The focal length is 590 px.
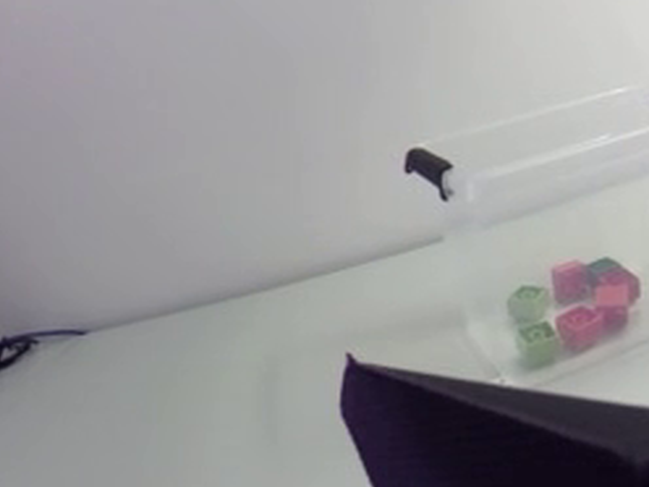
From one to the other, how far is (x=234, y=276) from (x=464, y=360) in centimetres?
40.1

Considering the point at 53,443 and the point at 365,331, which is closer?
the point at 53,443

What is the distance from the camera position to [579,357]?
1.470 ft

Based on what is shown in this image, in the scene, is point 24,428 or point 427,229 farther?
point 427,229

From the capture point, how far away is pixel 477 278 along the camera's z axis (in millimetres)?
430

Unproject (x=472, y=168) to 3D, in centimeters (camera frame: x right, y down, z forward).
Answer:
(14.3, -6.8, 55.1)

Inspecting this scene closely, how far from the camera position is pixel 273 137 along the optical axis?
77.5cm

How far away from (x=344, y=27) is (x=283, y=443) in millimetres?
530

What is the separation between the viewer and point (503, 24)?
774mm

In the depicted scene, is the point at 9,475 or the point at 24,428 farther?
the point at 24,428

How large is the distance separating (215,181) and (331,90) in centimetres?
19.7

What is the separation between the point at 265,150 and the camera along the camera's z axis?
0.778m

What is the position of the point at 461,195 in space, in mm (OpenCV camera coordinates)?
(93, -31, 388)

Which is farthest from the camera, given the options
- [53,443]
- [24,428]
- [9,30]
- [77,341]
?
[77,341]

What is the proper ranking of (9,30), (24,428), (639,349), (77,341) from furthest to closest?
(77,341) → (9,30) → (24,428) → (639,349)

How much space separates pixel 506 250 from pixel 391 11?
0.464 m

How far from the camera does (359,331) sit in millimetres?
626

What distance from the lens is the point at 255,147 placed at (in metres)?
0.776

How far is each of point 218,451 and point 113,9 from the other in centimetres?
56.8

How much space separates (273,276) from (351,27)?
0.355m

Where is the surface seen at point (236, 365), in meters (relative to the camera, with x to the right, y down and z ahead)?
(-0.090, 0.130, 0.618)

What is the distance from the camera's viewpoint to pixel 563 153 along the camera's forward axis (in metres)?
0.387

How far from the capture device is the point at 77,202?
0.766m
